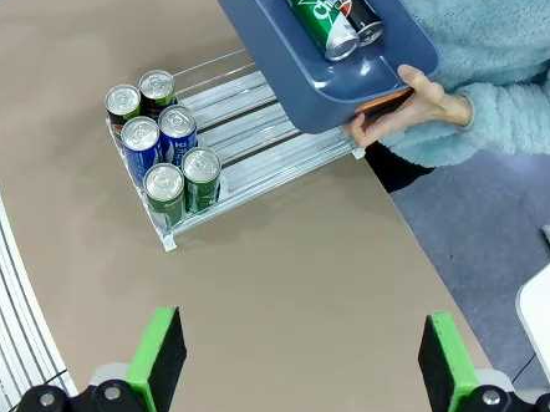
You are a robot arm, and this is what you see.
Estimate the real-world distance between the point at 199,204 and the point at 508,346. Use centimeters. 158.4 cm
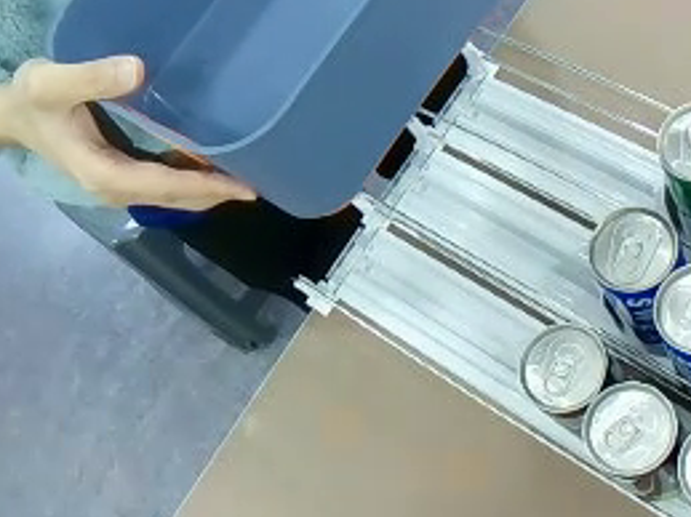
Estimate the real-world distance between the point at 102,30 and the point at 420,81. Use centimeters. 20.0 cm
